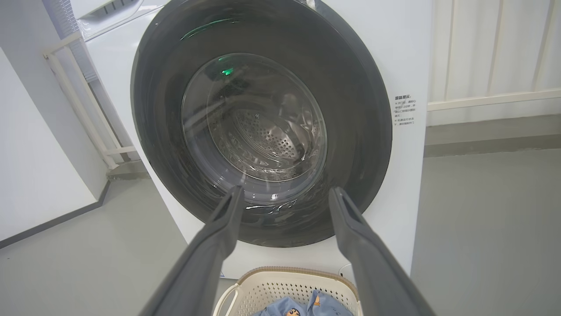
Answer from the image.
<question>Is the door at (360, 109) nearer the camera than the white wall at (35, 166) is? Yes or no?</question>
<answer>yes</answer>
<question>how far between the door at (360, 109) and the white wall at (35, 166)</question>
<answer>They're about 72.7 inches apart.</answer>
<question>From where the camera is, is pixel (158, 223) the more distant one compared to pixel (296, 26)? Yes or no?</question>
<answer>yes</answer>
<question>Give me the depth of pixel (464, 138).</question>
<answer>Somewhere near 41.5 inches.</answer>
<question>What depth does the camera see pixel (147, 95) at?</question>
<answer>Looks like 15.7 inches.</answer>
<question>Which object lies further away from the lens, pixel (147, 279) or pixel (326, 22)?</question>
<answer>pixel (147, 279)</answer>
<question>Pixel (326, 22) from pixel (158, 223), distance?</question>
<answer>~46.1 inches</answer>
<question>Could you check if pixel (43, 159) is closer to the camera than 100 inches? Yes or no?</question>
<answer>yes</answer>
